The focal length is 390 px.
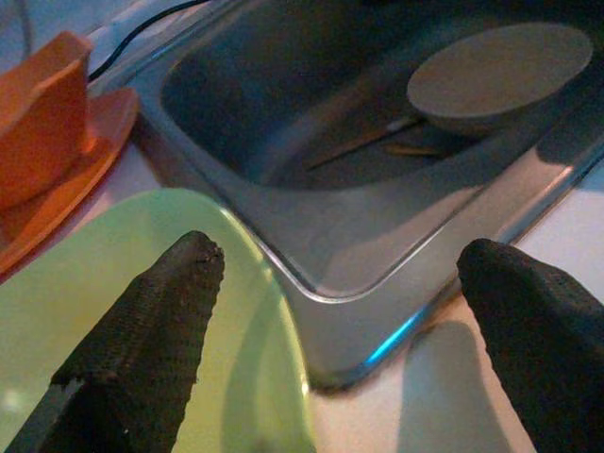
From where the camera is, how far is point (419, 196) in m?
0.151

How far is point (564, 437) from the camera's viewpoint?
0.207 ft

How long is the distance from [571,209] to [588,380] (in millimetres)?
85

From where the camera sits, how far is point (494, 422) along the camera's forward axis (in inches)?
3.86

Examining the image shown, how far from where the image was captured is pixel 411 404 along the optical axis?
108 mm

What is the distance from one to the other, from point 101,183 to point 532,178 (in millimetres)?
262

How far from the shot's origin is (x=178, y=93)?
0.367m

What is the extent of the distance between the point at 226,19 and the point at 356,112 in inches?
7.27

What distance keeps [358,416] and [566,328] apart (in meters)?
0.068

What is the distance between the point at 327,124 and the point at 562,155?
368mm

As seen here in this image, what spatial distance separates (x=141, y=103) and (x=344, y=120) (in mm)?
243

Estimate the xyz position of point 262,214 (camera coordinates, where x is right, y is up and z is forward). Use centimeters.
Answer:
(-2.0, 0.5, 18.0)

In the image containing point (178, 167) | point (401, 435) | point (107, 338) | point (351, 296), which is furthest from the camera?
point (178, 167)

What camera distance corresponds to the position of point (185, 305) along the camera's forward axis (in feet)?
0.258

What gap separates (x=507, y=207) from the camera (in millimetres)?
130

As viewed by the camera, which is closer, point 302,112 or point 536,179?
point 536,179

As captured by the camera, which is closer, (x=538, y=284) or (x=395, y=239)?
(x=538, y=284)

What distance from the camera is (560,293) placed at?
2.71 inches

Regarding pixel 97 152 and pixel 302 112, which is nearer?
pixel 97 152

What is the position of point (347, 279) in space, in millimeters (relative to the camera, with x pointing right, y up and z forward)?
(15, -20, 137)

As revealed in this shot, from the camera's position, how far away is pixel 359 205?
0.533 feet

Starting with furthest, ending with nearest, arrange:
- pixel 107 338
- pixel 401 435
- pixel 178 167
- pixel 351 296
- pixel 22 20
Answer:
pixel 22 20, pixel 178 167, pixel 351 296, pixel 401 435, pixel 107 338

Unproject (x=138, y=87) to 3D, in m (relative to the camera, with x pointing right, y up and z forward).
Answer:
(-0.161, 0.134, 0.363)
